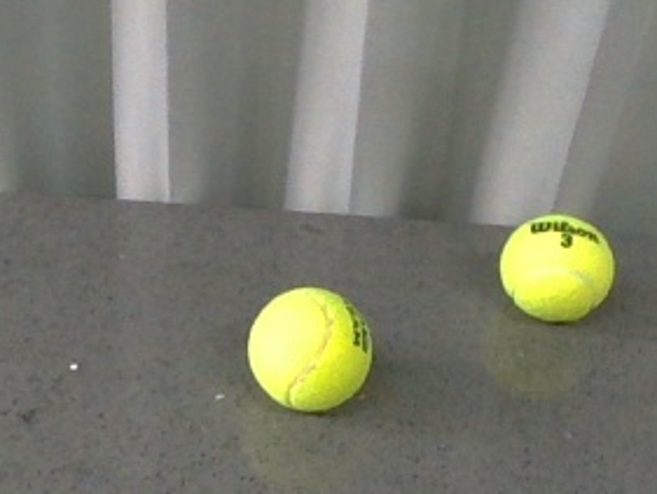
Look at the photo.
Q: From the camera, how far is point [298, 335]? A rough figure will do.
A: Point [298, 335] sits about 49 cm away.
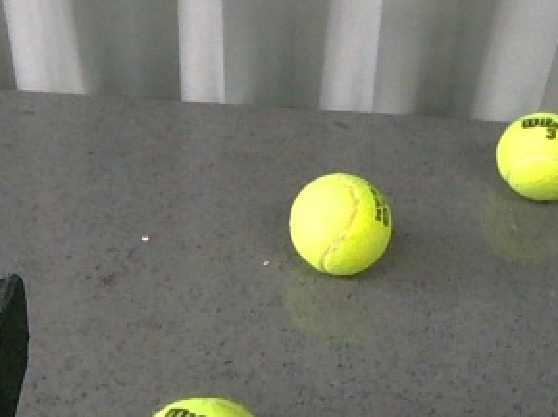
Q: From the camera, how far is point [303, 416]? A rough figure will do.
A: Point [303, 416] sits about 43 cm away.
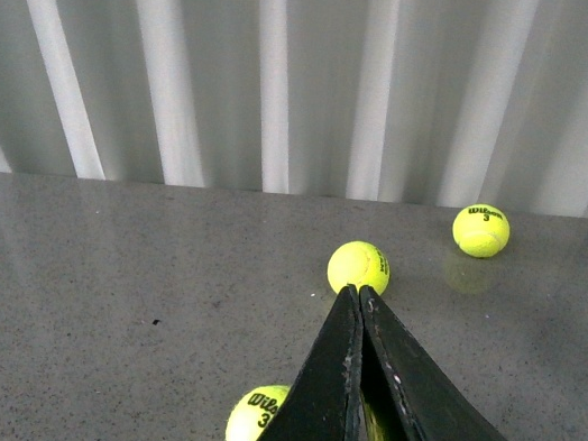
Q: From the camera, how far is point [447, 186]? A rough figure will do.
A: Point [447, 186] sits about 68 cm away.
